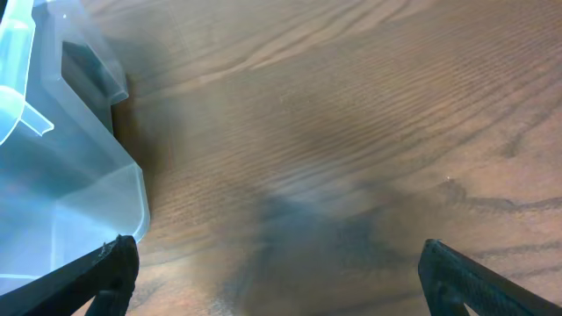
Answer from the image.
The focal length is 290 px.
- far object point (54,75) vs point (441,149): point (441,149)
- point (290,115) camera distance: 25.4 centimetres
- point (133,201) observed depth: 22.6 centimetres
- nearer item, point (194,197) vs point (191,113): point (194,197)
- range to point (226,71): 30.2 centimetres
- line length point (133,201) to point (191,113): 9.9 centimetres
